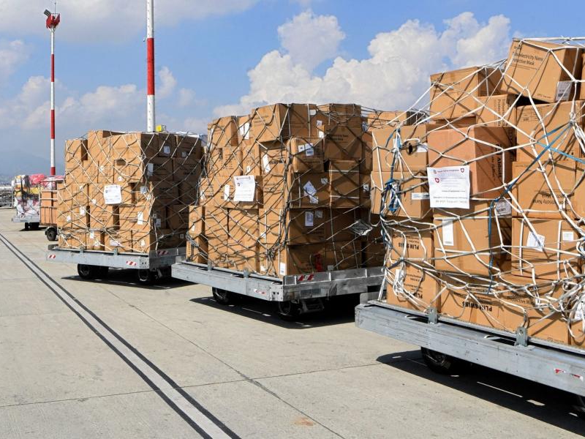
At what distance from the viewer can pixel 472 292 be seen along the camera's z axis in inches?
237

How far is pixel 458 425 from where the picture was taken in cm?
534

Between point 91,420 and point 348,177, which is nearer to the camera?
point 91,420

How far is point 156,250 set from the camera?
1326cm

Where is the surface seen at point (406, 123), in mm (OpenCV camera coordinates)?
(1638, -1376, 9242)

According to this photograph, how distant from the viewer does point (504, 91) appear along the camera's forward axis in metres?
6.13

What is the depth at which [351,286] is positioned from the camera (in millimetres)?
9680

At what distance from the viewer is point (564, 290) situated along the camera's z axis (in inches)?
202

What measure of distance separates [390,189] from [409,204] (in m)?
0.36

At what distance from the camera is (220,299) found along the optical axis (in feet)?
37.4

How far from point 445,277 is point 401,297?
728 millimetres

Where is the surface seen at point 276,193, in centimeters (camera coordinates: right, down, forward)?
(-23, -38, 950)

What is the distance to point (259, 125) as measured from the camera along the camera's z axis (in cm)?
996

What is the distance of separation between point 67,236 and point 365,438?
11.1m

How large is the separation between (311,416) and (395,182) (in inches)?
105

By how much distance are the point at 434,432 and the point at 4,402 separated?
3919mm

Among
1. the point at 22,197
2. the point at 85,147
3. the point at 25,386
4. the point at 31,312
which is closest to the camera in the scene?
the point at 25,386

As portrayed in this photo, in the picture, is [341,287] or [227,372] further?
[341,287]

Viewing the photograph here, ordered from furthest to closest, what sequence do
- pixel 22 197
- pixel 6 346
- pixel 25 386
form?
pixel 22 197
pixel 6 346
pixel 25 386

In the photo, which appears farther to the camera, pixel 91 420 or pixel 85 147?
pixel 85 147

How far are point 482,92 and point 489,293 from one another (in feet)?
6.68

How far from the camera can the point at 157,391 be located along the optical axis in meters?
6.36

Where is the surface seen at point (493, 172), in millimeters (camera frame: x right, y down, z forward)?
(1818, -427, 5824)
